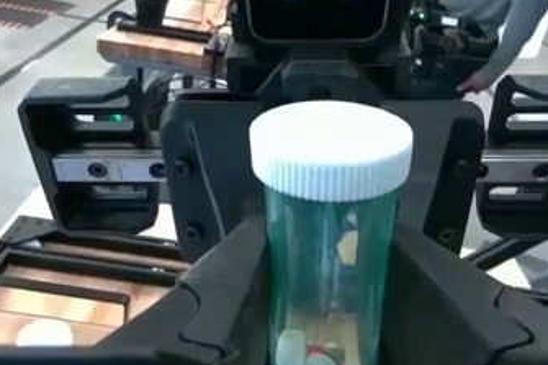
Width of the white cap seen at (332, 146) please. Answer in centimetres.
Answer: about 2.7 centimetres
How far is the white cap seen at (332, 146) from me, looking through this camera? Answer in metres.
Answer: about 0.087 metres
